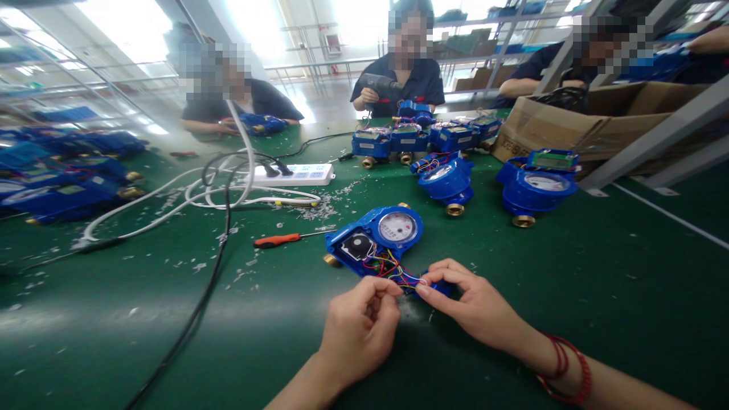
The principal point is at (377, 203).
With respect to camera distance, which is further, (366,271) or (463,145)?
(463,145)

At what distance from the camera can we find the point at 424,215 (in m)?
0.391

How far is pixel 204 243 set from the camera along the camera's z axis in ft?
1.213

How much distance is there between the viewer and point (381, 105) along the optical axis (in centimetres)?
102.4

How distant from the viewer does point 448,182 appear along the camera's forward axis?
0.325m

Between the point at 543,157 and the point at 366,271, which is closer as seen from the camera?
the point at 366,271

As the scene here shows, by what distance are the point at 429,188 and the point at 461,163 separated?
0.098m

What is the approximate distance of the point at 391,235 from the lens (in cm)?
26.9

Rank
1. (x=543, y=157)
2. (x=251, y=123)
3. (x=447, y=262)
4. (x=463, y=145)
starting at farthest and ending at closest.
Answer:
1. (x=251, y=123)
2. (x=463, y=145)
3. (x=543, y=157)
4. (x=447, y=262)

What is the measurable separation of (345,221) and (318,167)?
0.829 ft

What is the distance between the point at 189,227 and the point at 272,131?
68.8cm

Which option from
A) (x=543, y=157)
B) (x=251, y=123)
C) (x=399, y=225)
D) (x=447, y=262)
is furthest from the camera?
(x=251, y=123)

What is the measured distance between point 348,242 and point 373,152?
368mm

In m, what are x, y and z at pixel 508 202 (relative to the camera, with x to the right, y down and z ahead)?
(0.263, -0.002, 0.354)

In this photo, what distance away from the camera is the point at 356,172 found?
0.535 meters

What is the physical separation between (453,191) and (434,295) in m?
0.236

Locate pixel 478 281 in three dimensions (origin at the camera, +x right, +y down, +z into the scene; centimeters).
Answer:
(11.0, 11.1, 19.0)

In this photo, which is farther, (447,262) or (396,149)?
(396,149)

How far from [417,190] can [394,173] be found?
0.118m

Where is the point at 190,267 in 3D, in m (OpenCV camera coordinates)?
(-0.348, 0.157, 0.327)

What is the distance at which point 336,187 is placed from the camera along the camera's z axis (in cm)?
48.2

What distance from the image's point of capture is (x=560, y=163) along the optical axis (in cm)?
32.5

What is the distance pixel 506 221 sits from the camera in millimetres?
362
